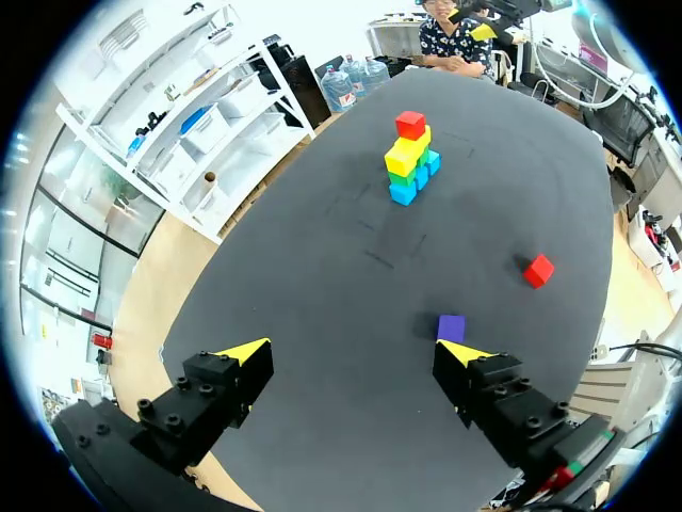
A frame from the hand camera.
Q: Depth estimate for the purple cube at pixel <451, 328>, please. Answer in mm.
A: roughly 224 millimetres
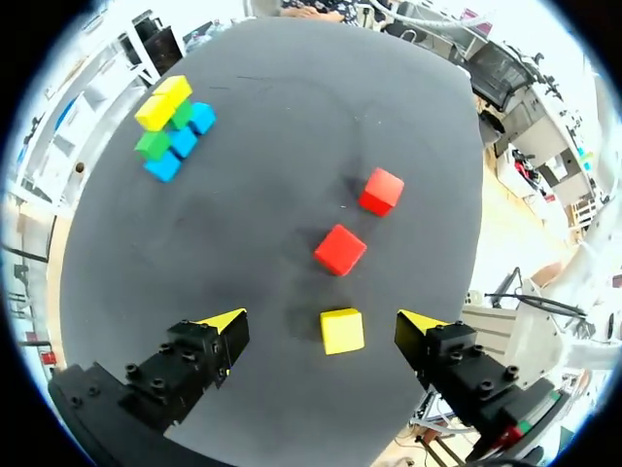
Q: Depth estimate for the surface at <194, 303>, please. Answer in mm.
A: roughly 171 millimetres
